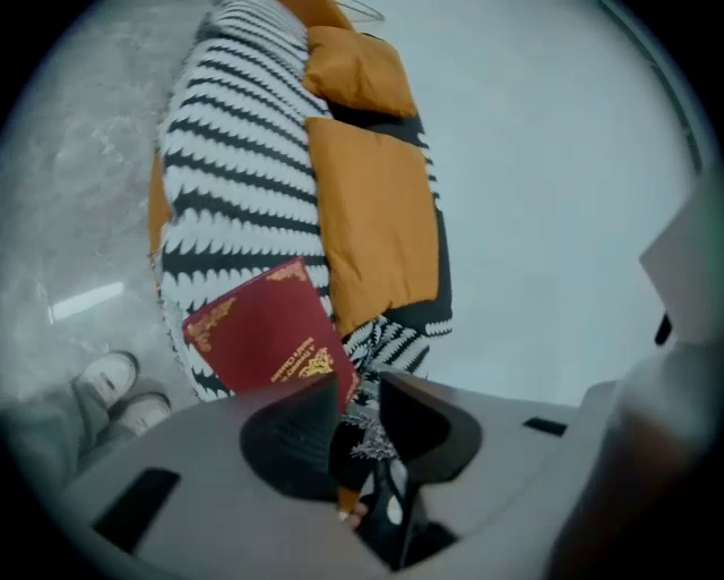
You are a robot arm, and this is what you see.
Estimate the true distance between the surface at (493, 267) and the surface at (226, 178). (Unit: centimetres) Answer in JSON.

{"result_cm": 73.1}

Estimate the camera's range to the surface at (364, 180). (Unit: centimetres) Answer in JSON.

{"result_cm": 30.1}

Find the distance between the surface at (232, 194) and the camera. (Unit: centimetres) Answer in JSON.

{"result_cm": 16.7}

Find the depth of the surface at (493, 267). (Unit: centimetres) Answer in JSON.

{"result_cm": 51.2}

